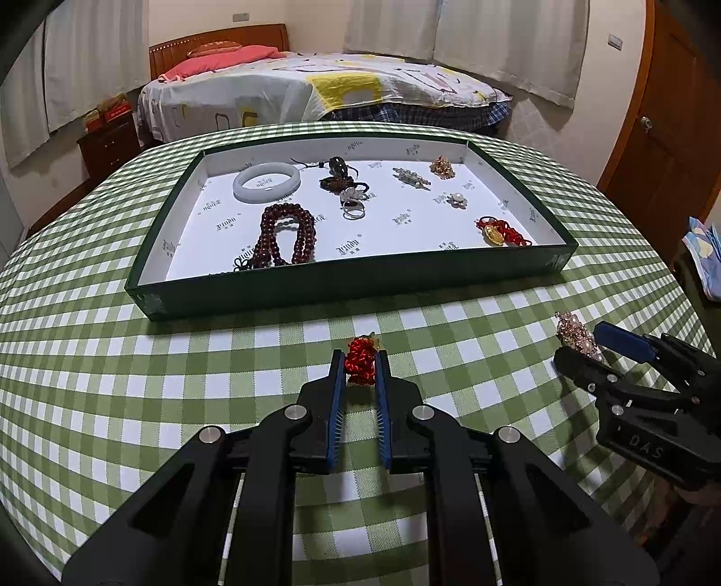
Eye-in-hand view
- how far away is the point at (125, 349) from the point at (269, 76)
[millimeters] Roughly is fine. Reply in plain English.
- 652 mm or so.
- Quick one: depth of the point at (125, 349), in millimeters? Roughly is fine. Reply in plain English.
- About 132 mm from the camera.
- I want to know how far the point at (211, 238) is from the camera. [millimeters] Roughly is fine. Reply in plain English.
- Estimated at 202 mm.
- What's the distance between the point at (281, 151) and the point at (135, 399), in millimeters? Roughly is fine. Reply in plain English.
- They're about 279 mm apart.
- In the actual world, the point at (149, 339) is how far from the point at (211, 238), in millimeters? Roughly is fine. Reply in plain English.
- Somewhere around 98 mm.
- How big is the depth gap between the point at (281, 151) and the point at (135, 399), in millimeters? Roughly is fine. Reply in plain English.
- About 164 mm.
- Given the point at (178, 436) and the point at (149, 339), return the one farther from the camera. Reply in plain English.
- The point at (149, 339) is the farther one.
